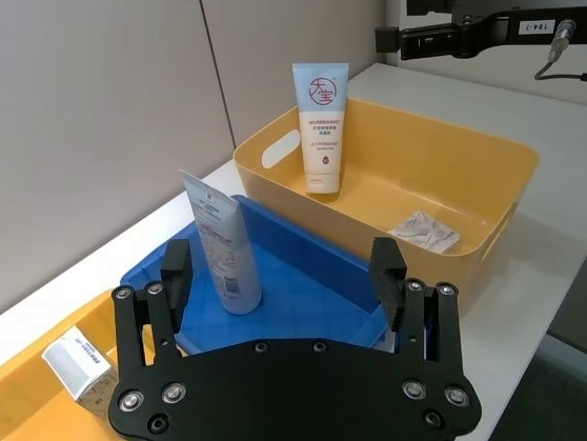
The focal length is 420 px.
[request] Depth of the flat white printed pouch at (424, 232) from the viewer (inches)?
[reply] 20.0
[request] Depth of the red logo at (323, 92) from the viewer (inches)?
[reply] 19.7
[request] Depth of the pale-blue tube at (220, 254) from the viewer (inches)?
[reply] 15.8
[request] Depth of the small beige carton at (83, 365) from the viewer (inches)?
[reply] 11.5
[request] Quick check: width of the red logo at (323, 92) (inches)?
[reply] 1.3
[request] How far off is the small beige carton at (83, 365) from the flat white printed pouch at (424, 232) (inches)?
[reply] 15.7
